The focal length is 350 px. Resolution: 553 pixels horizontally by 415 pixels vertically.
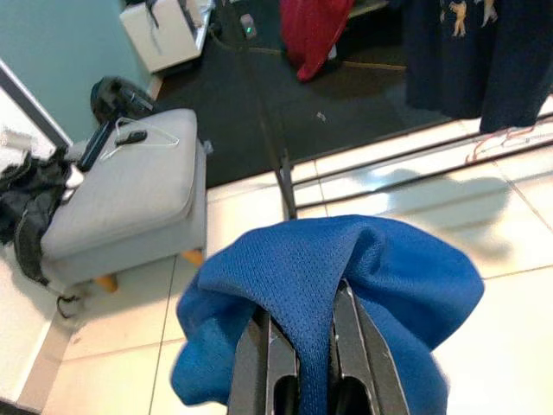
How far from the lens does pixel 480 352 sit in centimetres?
74.5

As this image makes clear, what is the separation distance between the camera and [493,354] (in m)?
0.736

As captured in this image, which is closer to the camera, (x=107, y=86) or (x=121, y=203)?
(x=121, y=203)

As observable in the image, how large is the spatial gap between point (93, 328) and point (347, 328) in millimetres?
1216

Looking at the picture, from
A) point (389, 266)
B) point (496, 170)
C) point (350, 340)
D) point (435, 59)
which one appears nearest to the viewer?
point (350, 340)

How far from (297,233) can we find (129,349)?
1065mm

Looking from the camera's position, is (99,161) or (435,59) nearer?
(435,59)

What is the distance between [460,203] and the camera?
3.290 feet

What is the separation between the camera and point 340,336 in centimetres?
7.7

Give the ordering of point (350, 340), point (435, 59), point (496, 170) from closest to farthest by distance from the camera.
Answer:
1. point (350, 340)
2. point (435, 59)
3. point (496, 170)

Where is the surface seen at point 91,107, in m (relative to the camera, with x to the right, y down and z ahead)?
(-0.762, -0.402, 1.422)

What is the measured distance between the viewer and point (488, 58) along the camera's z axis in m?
0.667

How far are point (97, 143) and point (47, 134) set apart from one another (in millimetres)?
243

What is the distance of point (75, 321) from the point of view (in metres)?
1.109

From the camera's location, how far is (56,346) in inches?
40.53

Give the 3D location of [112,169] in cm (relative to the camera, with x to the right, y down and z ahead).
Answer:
(-47.5, -10.5, 100.5)

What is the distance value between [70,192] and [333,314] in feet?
3.568

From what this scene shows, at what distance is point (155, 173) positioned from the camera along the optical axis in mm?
945

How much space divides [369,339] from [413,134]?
1.285 meters

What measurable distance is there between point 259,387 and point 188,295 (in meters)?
0.071

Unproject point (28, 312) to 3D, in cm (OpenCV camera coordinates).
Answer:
(-70.4, 29.9, 98.2)

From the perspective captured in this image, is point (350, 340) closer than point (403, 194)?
Yes

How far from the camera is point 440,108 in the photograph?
807 millimetres
